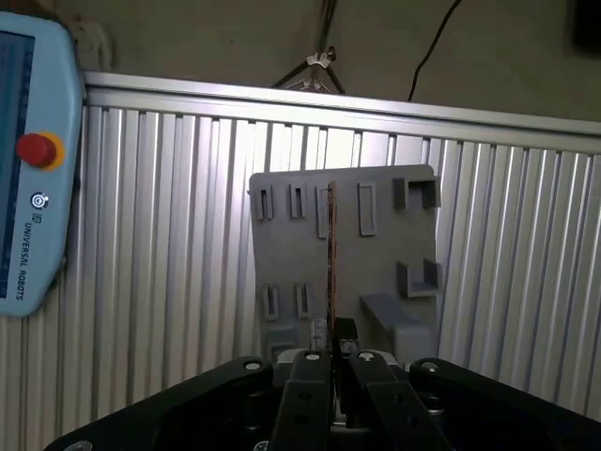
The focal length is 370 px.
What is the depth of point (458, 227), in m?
0.430
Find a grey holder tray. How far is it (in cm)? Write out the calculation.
Location: (389, 276)
Edges: (256, 270), (435, 262)
Apparent span = sqrt((435 - 256)^2 + (270 - 262)^2) = 179 px
True span: about 19.7 cm
Distance = focal length * true span / apparent span = 370 * 19.7 / 179 = 40.7 cm
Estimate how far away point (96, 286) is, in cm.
41.5
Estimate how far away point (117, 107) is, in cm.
40.1
